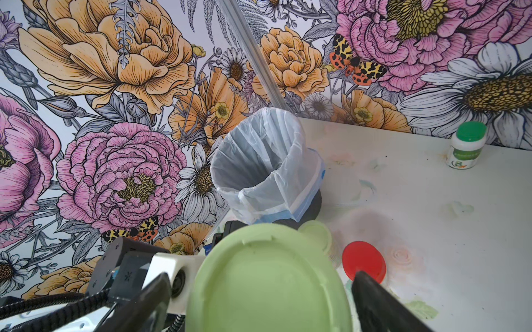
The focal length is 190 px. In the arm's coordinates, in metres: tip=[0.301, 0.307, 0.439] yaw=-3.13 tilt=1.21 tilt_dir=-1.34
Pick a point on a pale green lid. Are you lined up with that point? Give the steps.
Pale green lid: pixel (316, 234)
Spot straight below the gripper: (365, 323)
Gap right in the image ≈ -0.035 m
Gap up in the image ≈ 0.135 m
Image right, in the arm's axes = (cos(yaw), sin(yaw)) = (cos(-3.13), sin(-3.13)) = (-1.000, -0.012)
Image up, in the arm's axes = (-sin(yaw), cos(yaw)) = (0.012, -1.000)
Move = gap right * image right + gap up * image up = -0.035 * (-1.000, -0.012) + 0.135 * (0.012, -1.000) = (0.037, -0.135) m
New position = tip + move = (0.301, 0.307) + (0.037, -0.135) = (0.338, 0.172) m
Distance to move = sqrt(0.037^2 + (-0.135)^2) = 0.140 m
Lined up (within 0.02 m)? 0.140 >= 0.02, so no
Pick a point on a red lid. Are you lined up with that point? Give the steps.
Red lid: pixel (363, 260)
Spot straight below the gripper: (365, 323)
Gap right in the image ≈ 0.037 m
Gap up in the image ≈ 0.079 m
Image right, in the arm's axes = (cos(yaw), sin(yaw)) = (cos(-3.13), sin(-3.13)) = (-1.000, -0.012)
Image up, in the arm's axes = (-sin(yaw), cos(yaw)) = (0.012, -1.000)
Move = gap right * image right + gap up * image up = 0.037 * (-1.000, -0.012) + 0.079 * (0.012, -1.000) = (-0.036, -0.079) m
New position = tip + move = (0.301, 0.307) + (-0.036, -0.079) = (0.265, 0.228) m
Distance to move = sqrt((-0.036)^2 + (-0.079)^2) = 0.087 m
Lined up (within 0.02 m)? 0.087 >= 0.02, so no
